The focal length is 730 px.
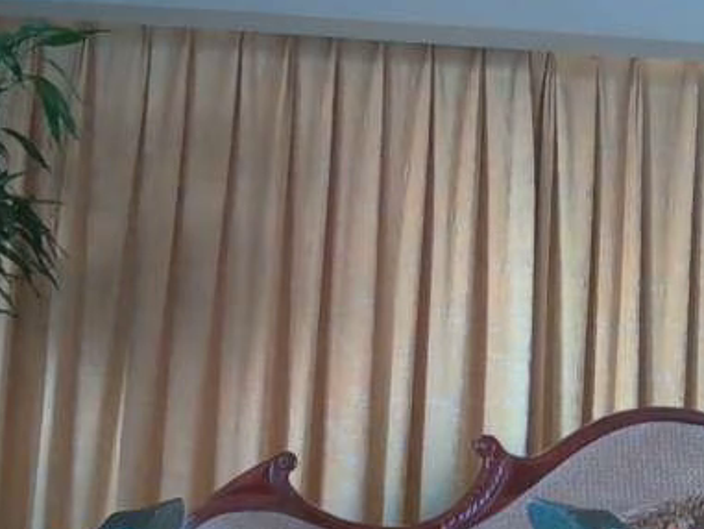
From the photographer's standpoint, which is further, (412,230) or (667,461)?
(412,230)

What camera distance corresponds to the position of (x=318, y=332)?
8.375ft

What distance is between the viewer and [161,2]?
2448 millimetres

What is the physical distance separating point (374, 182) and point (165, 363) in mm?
979

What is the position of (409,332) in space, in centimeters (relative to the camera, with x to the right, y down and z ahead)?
(20.0, 23.9, 255.7)

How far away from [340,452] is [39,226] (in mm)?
1213

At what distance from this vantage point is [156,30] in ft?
8.882

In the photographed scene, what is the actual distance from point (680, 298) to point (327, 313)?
4.191ft

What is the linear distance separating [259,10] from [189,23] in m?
0.336

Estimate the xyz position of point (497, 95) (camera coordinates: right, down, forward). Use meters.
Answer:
(0.525, -0.605, 2.731)

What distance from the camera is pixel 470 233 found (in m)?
2.628

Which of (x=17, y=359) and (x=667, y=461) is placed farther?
(x=17, y=359)

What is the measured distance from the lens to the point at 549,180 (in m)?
2.711

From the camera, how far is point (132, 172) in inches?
102.81

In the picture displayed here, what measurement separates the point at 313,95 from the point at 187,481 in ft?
4.744

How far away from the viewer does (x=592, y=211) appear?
2.706 metres

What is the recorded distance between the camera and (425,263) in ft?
8.590

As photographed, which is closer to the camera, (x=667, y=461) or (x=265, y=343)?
(x=667, y=461)

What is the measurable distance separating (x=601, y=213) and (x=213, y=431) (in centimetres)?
160.3

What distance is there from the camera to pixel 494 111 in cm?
272.1

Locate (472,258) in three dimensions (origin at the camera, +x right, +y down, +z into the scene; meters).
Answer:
(0.423, -0.019, 2.615)
